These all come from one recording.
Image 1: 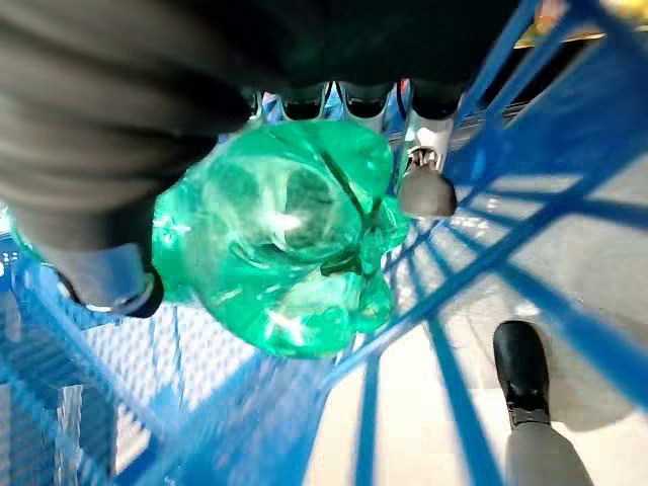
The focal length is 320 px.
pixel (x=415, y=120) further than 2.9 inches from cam yes
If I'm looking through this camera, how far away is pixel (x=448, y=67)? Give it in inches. The depth is 3.0 inches.
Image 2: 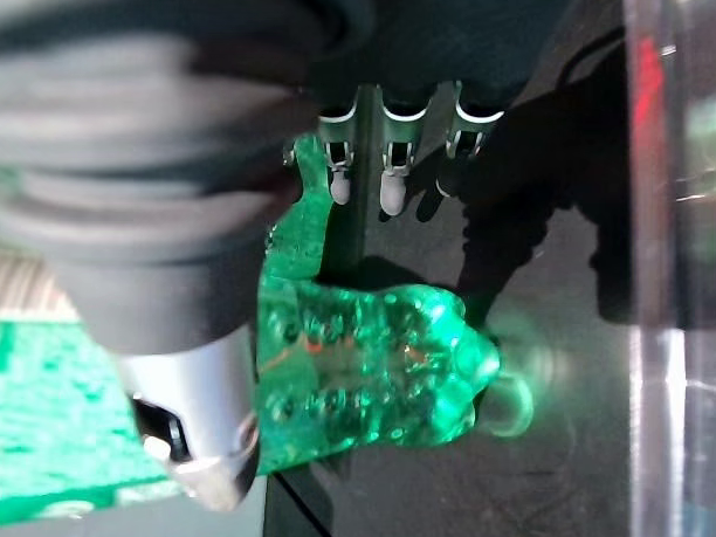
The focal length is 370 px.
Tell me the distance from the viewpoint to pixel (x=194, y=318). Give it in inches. 2.3 inches, roughly.
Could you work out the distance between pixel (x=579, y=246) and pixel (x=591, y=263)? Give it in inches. I get 0.3 inches.
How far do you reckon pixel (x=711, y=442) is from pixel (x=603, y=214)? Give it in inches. 3.5 inches or so.
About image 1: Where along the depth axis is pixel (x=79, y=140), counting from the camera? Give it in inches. Close to 2.2 inches.
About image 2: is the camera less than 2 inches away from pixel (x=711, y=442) no
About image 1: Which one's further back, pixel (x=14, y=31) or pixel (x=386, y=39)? Pixel (x=386, y=39).
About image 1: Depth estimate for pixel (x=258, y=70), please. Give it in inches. 2.5 inches, roughly.
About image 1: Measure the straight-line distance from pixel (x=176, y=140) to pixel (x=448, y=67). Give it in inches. The distance is about 2.5 inches.
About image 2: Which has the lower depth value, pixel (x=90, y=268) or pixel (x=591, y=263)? Pixel (x=90, y=268) is closer.
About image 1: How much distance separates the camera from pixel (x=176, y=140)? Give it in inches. Roughly 2.6 inches.
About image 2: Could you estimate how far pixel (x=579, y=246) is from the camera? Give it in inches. 6.3 inches or so.
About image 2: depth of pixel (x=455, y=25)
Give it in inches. 2.6 inches, roughly.
